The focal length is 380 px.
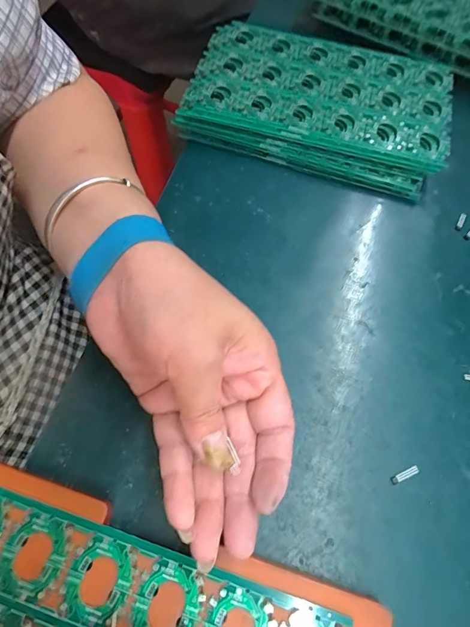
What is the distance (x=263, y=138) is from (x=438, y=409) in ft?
0.779

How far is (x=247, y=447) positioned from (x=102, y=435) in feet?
0.295

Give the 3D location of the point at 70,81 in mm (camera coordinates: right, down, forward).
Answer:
(-117, -165, 269)

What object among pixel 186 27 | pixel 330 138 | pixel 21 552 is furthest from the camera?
pixel 186 27

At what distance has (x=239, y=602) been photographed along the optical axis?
178 mm

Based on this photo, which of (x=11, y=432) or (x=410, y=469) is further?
(x=11, y=432)

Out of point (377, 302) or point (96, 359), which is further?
point (377, 302)

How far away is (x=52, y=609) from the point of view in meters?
0.174

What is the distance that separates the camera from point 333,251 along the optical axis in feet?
0.934

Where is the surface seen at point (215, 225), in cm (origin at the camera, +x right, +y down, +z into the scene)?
(-1.5, -6.6, 28.4)

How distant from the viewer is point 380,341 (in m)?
0.257

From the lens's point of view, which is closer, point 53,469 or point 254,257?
point 53,469

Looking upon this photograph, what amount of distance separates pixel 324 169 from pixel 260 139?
5.8 centimetres

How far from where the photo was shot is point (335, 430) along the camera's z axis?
229mm

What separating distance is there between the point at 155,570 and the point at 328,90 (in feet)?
1.179

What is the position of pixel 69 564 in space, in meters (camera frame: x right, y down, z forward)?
(-0.079, 0.120, 0.181)

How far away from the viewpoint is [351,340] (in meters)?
0.256

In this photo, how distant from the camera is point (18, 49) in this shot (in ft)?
0.690

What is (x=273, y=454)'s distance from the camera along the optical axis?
181mm

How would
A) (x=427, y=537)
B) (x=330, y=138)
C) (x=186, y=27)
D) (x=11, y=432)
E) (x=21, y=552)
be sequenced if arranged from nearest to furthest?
(x=21, y=552)
(x=427, y=537)
(x=11, y=432)
(x=330, y=138)
(x=186, y=27)

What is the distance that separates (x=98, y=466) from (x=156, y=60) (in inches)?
28.53

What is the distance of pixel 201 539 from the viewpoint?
16.3cm

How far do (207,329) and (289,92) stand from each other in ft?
0.825
